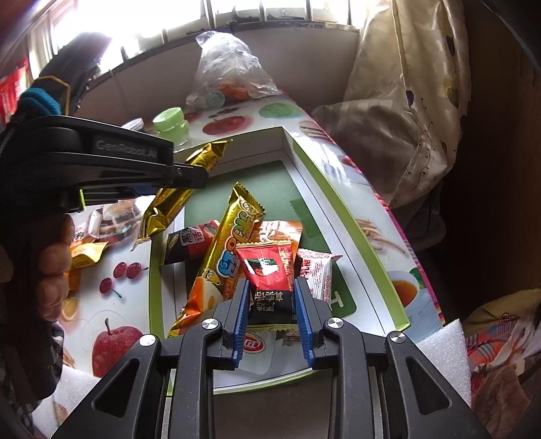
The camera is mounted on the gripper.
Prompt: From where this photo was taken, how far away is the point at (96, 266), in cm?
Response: 17.7

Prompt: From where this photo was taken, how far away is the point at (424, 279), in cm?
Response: 13.7

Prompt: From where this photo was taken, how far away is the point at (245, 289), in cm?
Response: 10.8

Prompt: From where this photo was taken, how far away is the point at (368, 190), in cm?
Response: 20.2

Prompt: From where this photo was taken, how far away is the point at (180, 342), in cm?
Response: 7.0

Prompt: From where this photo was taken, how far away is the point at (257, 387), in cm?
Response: 8.2

